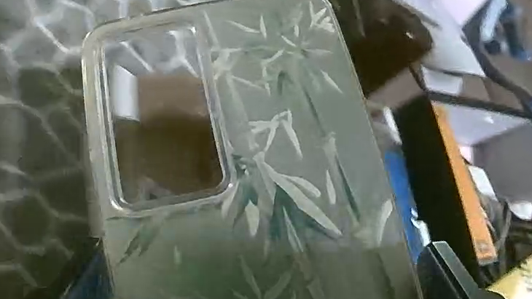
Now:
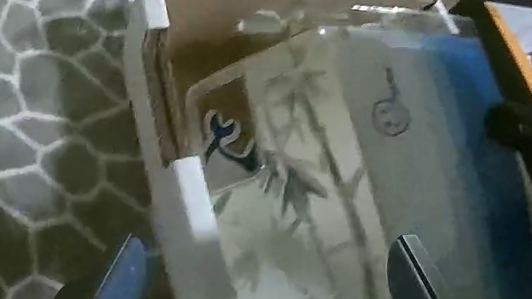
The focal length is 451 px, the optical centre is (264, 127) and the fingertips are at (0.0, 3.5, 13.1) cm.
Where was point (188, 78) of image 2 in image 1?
[144, 158]
